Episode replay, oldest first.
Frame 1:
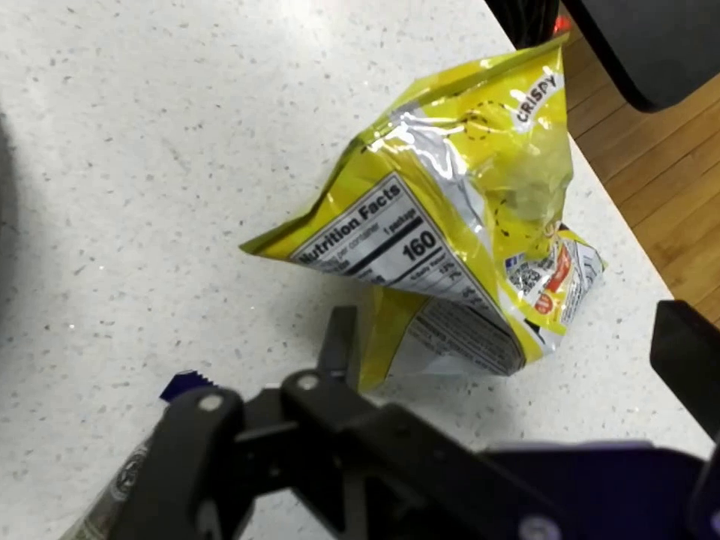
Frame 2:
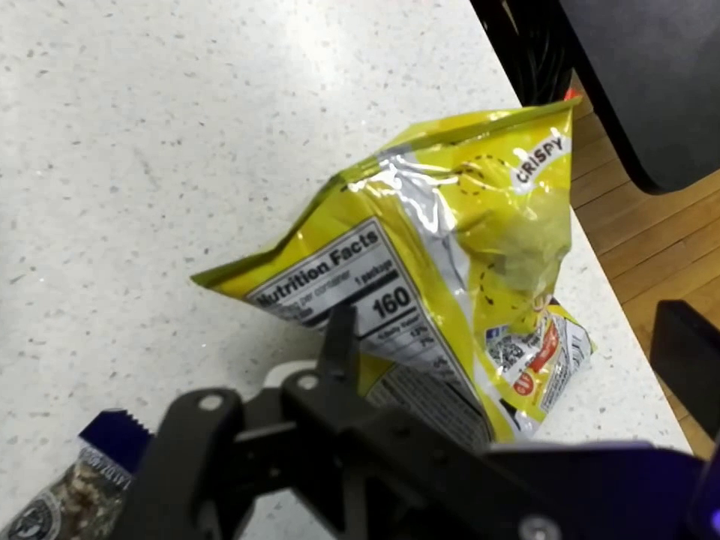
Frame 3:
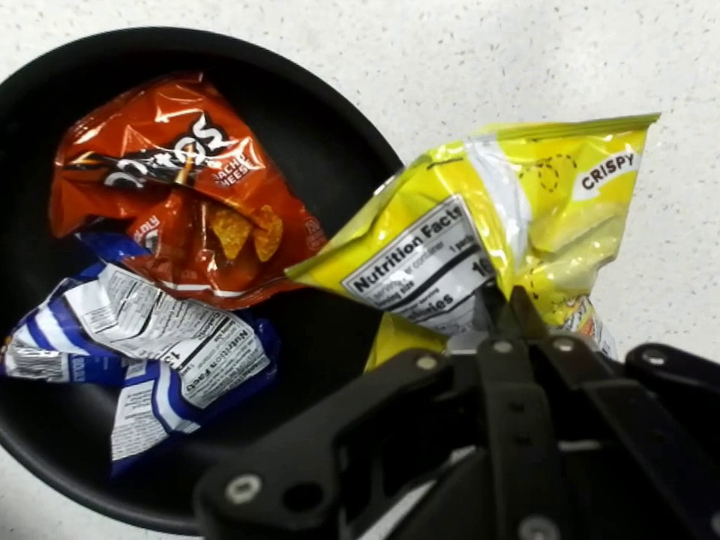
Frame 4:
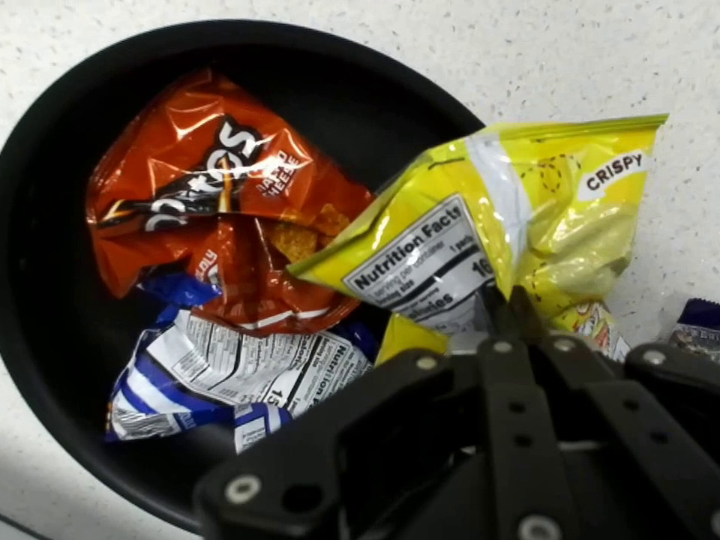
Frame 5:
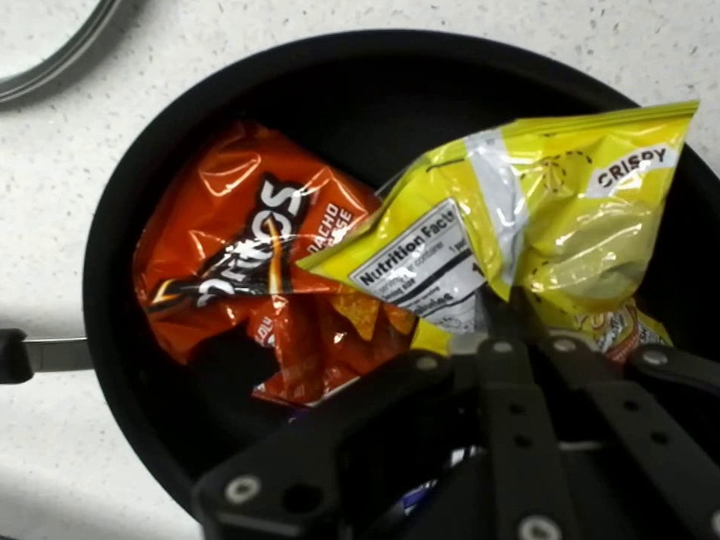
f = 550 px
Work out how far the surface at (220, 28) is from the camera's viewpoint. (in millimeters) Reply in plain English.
Looks like 239 mm.
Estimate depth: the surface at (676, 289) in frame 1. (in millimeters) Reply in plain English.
Looks like 1175 mm.
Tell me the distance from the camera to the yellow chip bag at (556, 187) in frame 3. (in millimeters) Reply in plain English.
158 mm, roughly.
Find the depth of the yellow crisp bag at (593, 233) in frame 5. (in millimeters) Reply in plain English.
Estimated at 150 mm.
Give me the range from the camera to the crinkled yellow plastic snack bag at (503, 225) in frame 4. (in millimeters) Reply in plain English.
Around 154 mm.
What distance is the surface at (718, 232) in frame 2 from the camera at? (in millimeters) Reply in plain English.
The camera is 1201 mm from the surface at (718, 232) in frame 2.
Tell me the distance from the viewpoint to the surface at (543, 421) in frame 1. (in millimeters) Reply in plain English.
The depth is 260 mm.
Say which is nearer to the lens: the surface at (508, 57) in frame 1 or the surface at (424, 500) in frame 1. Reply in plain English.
The surface at (424, 500) in frame 1 is nearer the lens.
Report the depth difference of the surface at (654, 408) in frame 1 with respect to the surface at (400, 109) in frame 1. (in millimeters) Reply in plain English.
It's 90 mm farther away.
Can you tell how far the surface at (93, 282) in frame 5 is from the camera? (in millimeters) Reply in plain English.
It's about 236 mm away.
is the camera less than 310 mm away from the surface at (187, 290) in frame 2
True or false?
true
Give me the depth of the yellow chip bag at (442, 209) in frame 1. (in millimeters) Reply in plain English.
I'd say 170 mm.
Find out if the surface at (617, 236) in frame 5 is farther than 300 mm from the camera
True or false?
false
